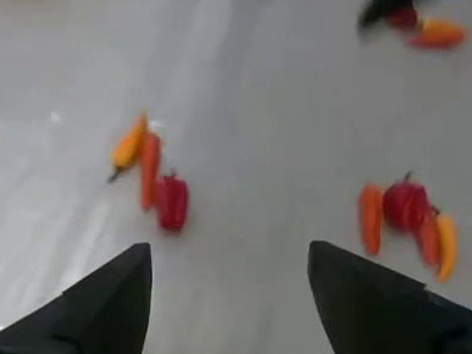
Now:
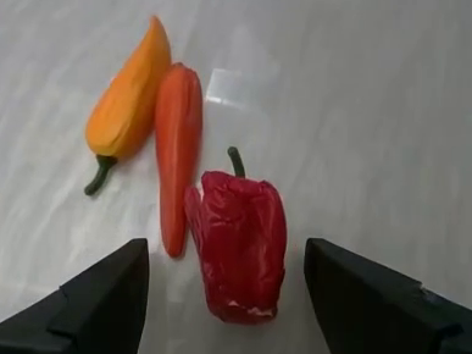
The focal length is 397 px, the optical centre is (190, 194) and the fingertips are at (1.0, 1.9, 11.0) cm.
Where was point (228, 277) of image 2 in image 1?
[167, 213]
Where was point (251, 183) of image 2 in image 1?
[177, 180]
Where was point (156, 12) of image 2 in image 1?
[144, 106]
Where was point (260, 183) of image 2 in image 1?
[181, 180]
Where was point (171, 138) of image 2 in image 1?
[147, 163]
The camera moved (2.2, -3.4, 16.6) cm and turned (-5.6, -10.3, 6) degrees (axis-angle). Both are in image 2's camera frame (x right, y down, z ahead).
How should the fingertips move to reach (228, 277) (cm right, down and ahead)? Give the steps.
Match in image 1: (167, 213)
Lens distortion: small
With the camera's turn undone = (167, 213) rotated by (5.6, 10.3, -6) degrees = (239, 173)
Parallax in y = 173 − 277 = -104 px
Pixels from centre = 173 − 194 = -21 px
Depth = (focal length × move down − pixels from centre × move ahead) / parallax = (397 × (-3.4) − (-21) × 16.6) / (-104) = (-1349.8 − (-348.6)) / (-104) = -1001.2 / (-104) = 9.6 cm
Right of the camera = (x − centre x) × depth / focal length = (228 − 190) × 9.6 / 397 = 0.9 cm
Down from the camera = (y − centre y) × depth / focal length = (277 − 194) × 9.6 / 397 = 2.0 cm
From the fingertips = (right, down, depth) − fingertips = (0.9, 2.0, 9.6) − (1.0, 1.9, 11.0) = (-0.1, 0.1, -1.4) cm
If I closed now, would that point be between the fingertips? yes
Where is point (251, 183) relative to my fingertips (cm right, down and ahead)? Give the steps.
Match in image 1: (177, 180)
Lens distortion: small
With the camera's turn undone = (177, 180) rotated by (5.6, 10.3, -6) degrees = (245, 138)
Parallax in y = 138 − 183 = -45 px
Pixels from centre = 138 − 194 = -56 px
Depth = (focal length × move down − pixels from centre × move ahead) / parallax = (397 × (-3.4) − (-56) × 16.6) / (-45) = (-1349.8 − (-929.6)) / (-45) = -420.2 / (-45) = 9.3 cm
Right of the camera = (x − centre x) × depth / focal length = (251 − 190) × 9.3 / 397 = 1.4 cm
Down from the camera = (y − centre y) × depth / focal length = (183 − 194) × 9.3 / 397 = -0.3 cm
From the fingertips = (right, down, depth) − fingertips = (1.4, -0.3, 9.3) − (1.0, 1.9, 11.0) = (0.4, -2.2, -1.7) cm
If I closed now, would that point be between the fingertips? no
